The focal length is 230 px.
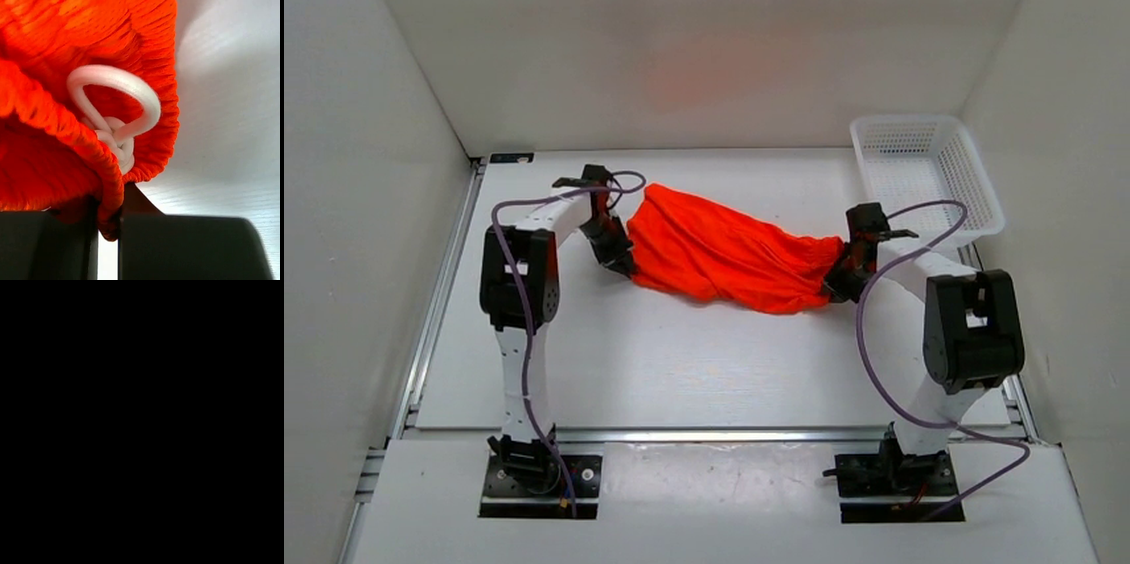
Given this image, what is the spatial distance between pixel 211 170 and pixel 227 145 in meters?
0.022

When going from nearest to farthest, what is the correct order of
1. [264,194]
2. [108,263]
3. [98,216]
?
[98,216], [264,194], [108,263]

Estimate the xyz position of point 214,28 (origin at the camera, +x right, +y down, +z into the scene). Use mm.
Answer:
(32, -48, 101)

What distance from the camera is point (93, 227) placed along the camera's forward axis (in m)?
0.082

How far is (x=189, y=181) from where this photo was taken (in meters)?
0.159

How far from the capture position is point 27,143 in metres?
0.102

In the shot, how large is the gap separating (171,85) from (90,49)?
0.132 ft

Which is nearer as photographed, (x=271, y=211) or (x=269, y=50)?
(x=269, y=50)

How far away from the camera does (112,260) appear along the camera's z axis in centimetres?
27.1

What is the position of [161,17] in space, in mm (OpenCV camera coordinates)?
(8, -49, 92)

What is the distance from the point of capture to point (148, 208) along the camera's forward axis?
0.259 ft

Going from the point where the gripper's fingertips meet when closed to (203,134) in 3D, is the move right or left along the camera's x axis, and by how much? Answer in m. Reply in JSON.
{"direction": "right", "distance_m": 0.055}

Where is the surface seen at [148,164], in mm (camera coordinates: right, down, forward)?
(4, 13, 124)

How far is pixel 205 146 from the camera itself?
139 mm

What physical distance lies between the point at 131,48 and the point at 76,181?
6.1 cm

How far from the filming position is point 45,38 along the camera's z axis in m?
0.085

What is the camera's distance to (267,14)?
94mm

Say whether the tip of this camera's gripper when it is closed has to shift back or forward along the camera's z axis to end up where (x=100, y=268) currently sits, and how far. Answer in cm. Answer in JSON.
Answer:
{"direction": "forward", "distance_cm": 14.9}

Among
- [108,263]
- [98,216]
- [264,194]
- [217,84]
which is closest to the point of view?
[98,216]

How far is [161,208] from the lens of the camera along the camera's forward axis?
185 mm

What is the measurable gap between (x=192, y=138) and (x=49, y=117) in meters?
0.089

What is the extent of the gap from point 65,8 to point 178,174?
0.386 ft

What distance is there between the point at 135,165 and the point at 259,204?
9.4 cm

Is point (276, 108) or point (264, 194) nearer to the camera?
point (276, 108)

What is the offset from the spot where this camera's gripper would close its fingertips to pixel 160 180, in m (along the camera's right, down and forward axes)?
(0.033, 0.010, 0.017)

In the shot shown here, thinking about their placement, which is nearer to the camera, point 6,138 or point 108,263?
point 6,138

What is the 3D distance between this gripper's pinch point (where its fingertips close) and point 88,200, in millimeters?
62
